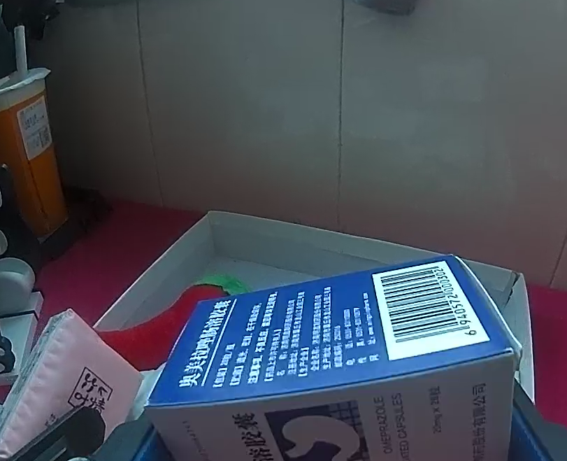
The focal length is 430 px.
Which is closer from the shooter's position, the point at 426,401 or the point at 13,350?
the point at 426,401

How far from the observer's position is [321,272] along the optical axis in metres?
0.345

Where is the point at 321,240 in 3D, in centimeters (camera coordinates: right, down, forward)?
(3.0, 0.8, 33.4)

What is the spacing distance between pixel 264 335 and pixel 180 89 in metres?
0.335

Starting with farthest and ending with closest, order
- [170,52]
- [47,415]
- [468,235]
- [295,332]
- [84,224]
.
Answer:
[84,224], [170,52], [468,235], [47,415], [295,332]

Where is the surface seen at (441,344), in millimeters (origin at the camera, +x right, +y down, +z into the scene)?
(31, 22, 79)

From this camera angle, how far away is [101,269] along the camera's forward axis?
37.3 centimetres

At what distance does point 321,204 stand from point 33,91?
291 millimetres

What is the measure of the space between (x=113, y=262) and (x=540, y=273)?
384 mm

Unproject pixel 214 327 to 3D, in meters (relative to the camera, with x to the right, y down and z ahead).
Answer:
(-0.019, 0.025, 0.113)

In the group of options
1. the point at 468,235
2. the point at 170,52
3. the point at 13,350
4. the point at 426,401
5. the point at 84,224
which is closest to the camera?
the point at 426,401

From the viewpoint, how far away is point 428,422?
77 mm

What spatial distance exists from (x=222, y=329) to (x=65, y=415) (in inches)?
3.62

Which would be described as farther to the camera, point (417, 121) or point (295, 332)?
point (417, 121)

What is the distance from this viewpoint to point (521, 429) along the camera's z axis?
7.5 centimetres

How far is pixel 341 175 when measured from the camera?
362 mm

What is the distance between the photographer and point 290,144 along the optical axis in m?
0.366

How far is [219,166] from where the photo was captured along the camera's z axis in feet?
1.341

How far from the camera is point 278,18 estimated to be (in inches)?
12.35

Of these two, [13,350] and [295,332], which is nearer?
[295,332]

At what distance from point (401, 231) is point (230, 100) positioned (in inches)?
7.45

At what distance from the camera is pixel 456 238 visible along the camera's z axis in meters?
0.344

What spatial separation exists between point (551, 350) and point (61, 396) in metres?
0.309
